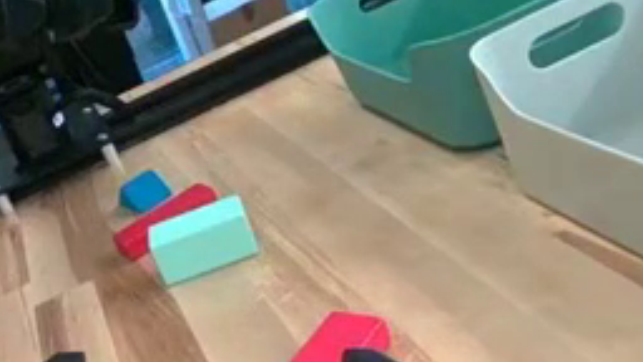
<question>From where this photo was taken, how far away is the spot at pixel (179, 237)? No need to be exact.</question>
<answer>49 cm</answer>
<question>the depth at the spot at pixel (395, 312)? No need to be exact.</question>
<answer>41 cm</answer>
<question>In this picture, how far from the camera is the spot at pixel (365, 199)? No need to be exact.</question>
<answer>53 cm</answer>
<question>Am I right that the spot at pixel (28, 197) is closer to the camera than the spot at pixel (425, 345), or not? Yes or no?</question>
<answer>No</answer>
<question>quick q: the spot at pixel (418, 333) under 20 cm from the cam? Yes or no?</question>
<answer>No</answer>
